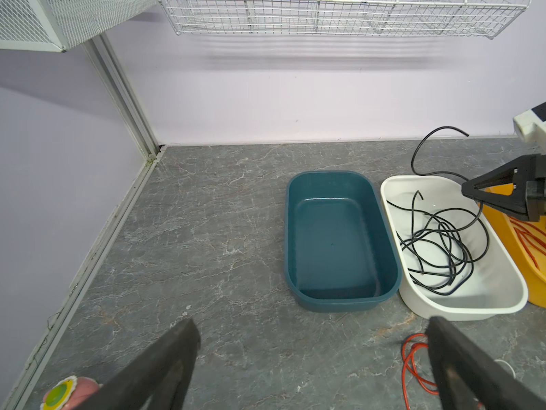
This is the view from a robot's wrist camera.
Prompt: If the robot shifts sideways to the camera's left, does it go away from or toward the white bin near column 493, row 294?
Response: away from

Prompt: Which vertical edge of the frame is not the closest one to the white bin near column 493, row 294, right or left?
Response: left

